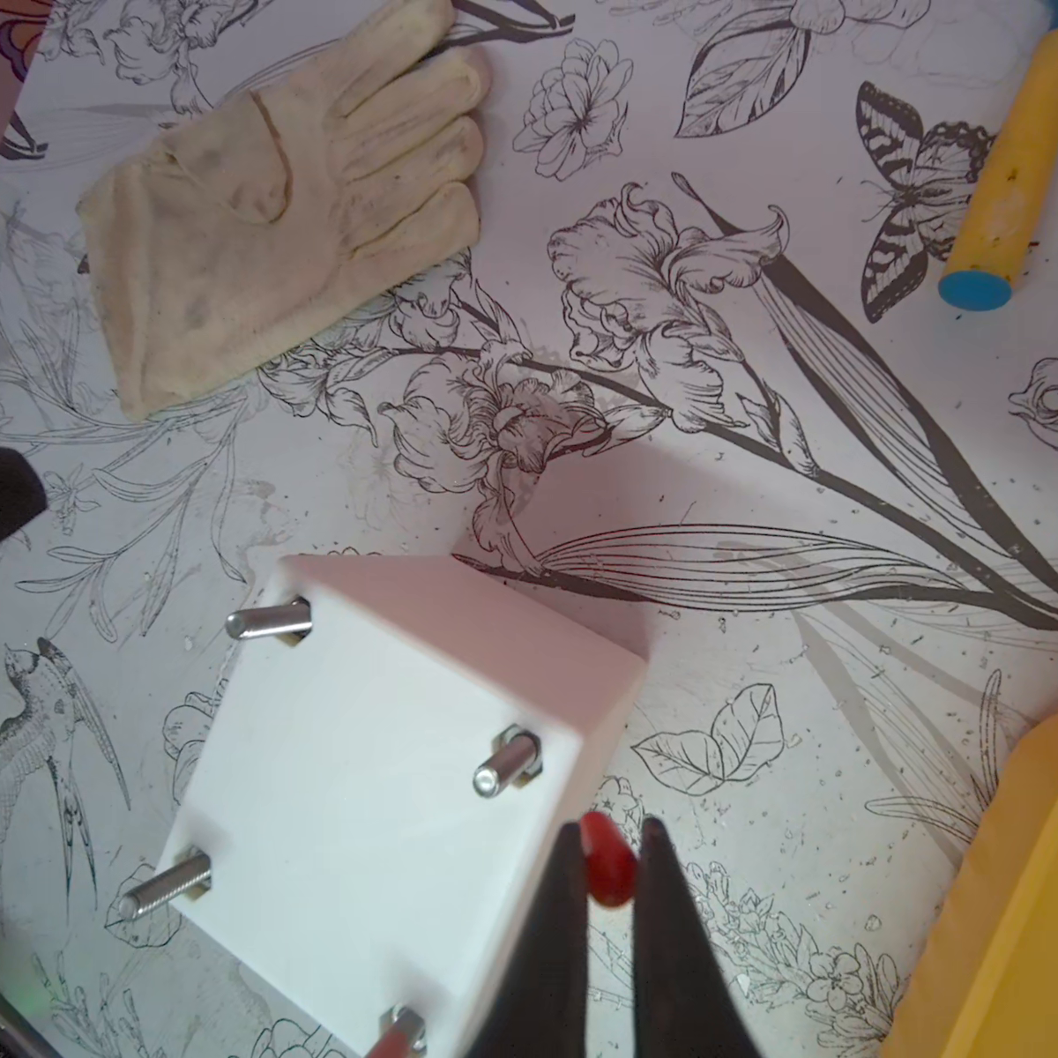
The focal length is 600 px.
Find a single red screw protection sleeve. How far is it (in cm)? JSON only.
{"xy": [607, 862], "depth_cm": 8.5}
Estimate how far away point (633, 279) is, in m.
0.275
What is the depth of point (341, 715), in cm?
17.3
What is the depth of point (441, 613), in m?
0.198
